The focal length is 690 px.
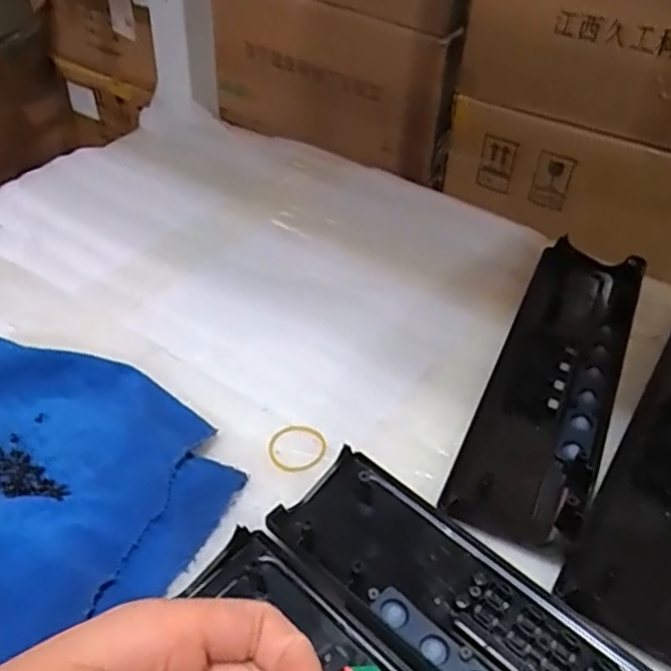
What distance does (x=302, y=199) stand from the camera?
0.554 metres

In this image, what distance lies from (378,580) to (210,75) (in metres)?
0.485

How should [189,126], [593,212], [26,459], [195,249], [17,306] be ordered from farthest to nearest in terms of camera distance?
[593,212], [189,126], [195,249], [17,306], [26,459]

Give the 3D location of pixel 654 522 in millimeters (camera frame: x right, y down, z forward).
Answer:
(159, 93, 342)

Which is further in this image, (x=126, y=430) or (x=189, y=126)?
(x=189, y=126)

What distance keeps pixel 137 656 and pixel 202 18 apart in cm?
51.7

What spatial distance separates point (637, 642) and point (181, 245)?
379 mm

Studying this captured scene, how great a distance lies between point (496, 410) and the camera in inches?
15.38

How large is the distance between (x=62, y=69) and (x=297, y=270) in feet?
4.720

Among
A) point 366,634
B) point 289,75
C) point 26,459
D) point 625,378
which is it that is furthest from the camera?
point 289,75

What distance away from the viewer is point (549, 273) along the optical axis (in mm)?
483

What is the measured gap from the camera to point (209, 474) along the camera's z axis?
34.7cm

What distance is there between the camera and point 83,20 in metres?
1.502

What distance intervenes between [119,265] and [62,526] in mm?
213

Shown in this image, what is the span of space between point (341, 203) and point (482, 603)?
33.8cm

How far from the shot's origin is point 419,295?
1.515ft

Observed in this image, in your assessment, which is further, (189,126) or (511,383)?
(189,126)

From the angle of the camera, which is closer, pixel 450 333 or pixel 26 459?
pixel 26 459

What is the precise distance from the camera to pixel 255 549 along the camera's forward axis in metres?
0.322

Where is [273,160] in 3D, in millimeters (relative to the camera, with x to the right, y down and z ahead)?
(-54, -152, 597)

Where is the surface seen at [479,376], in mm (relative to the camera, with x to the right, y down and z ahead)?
(85, 25, 407)

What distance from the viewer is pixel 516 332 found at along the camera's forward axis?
0.439 m

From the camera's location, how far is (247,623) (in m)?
0.229
